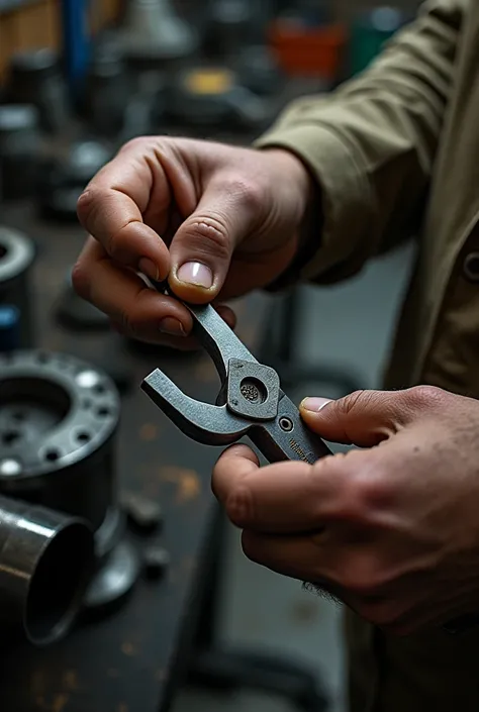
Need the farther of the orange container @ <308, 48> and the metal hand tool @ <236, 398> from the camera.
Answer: The orange container.
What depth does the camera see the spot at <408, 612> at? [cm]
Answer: 58.9cm.
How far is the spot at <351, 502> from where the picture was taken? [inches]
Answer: 22.4in.
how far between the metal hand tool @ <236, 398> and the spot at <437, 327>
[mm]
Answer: 162mm.
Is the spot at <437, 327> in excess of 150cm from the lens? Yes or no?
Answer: No.
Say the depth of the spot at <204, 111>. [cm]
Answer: 152.6cm.
